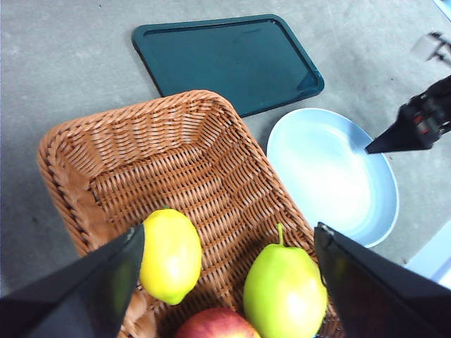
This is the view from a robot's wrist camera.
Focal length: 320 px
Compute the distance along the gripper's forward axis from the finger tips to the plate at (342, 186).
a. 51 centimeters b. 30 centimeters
b. 30 centimeters
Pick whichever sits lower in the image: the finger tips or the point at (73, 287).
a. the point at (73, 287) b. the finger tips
a. the point at (73, 287)
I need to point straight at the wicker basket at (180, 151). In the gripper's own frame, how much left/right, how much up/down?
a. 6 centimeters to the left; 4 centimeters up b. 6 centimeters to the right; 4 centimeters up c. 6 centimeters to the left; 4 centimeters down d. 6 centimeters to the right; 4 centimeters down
c. 6 centimeters to the left; 4 centimeters down
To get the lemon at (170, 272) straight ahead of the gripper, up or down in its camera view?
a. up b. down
b. down
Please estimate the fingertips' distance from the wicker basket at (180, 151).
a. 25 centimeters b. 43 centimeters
a. 25 centimeters
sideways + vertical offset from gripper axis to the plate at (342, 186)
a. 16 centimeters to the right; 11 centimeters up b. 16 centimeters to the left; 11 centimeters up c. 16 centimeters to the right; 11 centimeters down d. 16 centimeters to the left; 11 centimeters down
c. 16 centimeters to the right; 11 centimeters down
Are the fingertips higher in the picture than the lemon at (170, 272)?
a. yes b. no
a. yes
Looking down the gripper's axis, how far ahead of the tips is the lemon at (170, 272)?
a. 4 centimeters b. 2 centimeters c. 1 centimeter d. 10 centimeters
d. 10 centimeters
